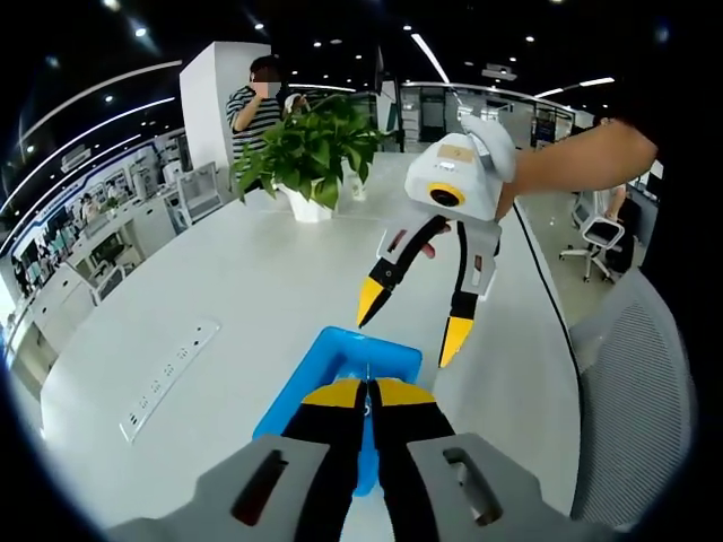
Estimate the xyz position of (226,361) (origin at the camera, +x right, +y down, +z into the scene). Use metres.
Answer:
(-0.210, 0.134, 0.296)

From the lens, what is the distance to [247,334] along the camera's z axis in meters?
0.34

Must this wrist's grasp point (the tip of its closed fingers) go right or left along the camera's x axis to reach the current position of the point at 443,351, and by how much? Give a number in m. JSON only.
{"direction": "right", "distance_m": 0.061}

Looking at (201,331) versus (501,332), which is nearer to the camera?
(501,332)

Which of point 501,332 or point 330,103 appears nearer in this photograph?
point 501,332

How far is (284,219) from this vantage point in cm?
69.8

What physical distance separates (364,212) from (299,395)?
54.7 centimetres

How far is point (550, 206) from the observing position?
8.850ft

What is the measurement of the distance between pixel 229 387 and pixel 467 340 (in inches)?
13.36

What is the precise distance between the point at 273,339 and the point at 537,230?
2725 millimetres

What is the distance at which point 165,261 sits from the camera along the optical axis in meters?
0.57

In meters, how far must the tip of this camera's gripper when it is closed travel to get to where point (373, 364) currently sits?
0.18

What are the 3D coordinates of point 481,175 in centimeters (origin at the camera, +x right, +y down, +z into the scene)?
(7.7, -6.5, 13.7)

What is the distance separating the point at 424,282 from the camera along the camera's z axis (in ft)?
1.37

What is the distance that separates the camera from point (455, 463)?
0.05 metres

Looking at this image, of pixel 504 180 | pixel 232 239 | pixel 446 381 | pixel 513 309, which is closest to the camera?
pixel 504 180

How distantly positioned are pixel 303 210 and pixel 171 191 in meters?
2.30

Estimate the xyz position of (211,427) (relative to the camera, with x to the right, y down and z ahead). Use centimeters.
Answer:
(-19.9, 19.9, 21.0)

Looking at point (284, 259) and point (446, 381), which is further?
point (284, 259)

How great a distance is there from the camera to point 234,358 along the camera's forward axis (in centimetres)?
30.2

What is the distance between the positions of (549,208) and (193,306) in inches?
153.02

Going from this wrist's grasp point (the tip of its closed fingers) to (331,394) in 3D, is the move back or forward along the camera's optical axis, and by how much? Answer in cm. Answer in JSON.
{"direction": "back", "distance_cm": 2.5}

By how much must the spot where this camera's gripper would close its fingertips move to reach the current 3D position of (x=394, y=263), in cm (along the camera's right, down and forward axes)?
(2.2, -6.7, 10.3)

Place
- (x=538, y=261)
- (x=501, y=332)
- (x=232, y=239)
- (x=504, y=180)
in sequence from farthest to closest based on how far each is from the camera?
(x=232, y=239) > (x=538, y=261) > (x=501, y=332) > (x=504, y=180)

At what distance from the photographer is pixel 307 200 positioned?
529 millimetres

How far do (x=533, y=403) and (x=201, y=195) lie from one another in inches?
109.82

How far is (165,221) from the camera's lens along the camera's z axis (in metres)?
1.74
